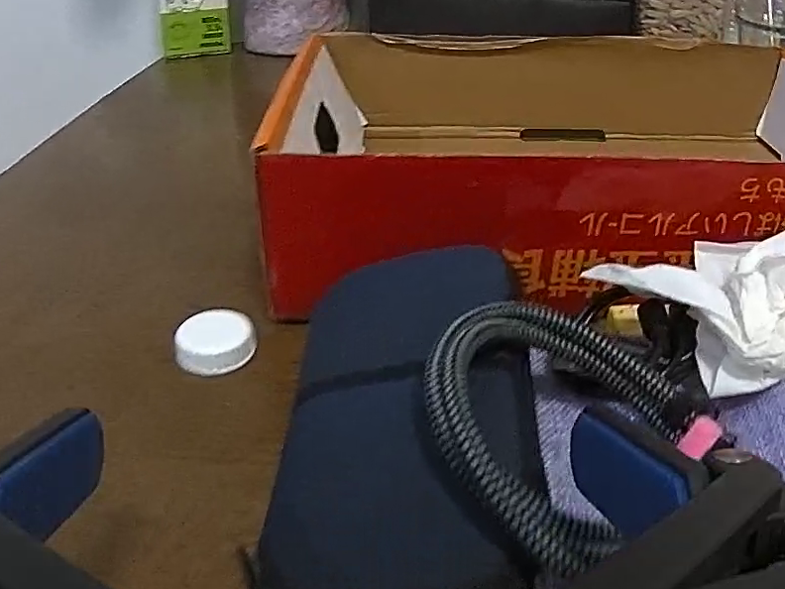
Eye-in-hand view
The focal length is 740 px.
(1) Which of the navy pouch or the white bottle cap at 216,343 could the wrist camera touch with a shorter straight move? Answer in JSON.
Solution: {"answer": "the navy pouch"}
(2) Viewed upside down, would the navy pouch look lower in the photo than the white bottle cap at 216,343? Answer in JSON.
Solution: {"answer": "no"}
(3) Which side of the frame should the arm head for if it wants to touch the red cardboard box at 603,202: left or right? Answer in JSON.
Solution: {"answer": "right"}
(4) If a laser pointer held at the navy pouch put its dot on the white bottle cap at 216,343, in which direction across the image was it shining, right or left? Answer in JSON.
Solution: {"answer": "left"}
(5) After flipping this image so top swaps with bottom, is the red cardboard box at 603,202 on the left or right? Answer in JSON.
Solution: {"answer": "right"}
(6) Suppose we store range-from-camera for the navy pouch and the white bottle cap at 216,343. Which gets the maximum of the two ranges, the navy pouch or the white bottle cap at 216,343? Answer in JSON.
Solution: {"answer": "the white bottle cap"}
